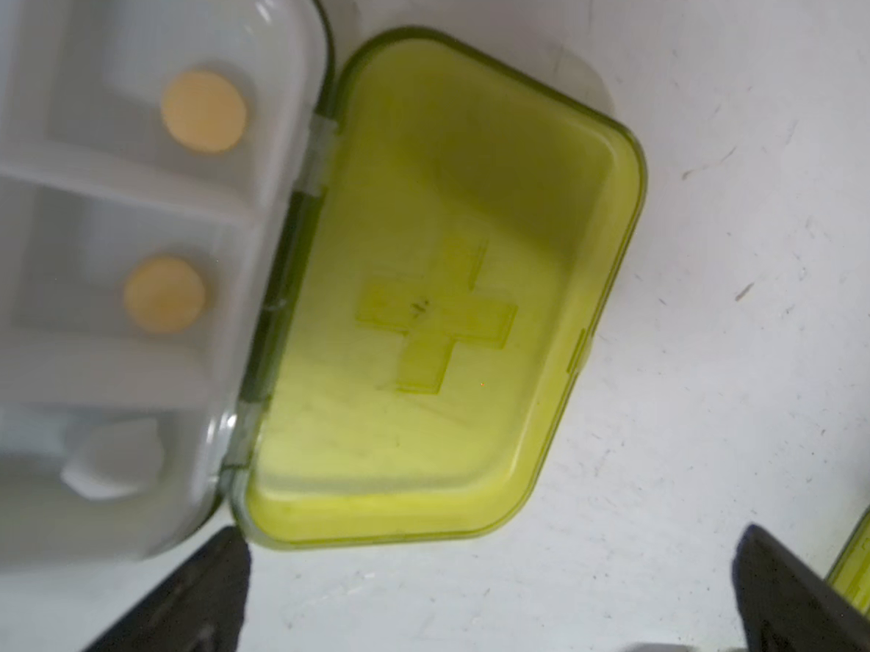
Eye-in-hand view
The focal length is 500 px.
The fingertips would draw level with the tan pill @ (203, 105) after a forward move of 2.0 centimetres.
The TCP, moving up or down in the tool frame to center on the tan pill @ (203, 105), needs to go 7.4 centimetres up.
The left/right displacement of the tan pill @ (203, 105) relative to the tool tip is 4.6 centimetres left.
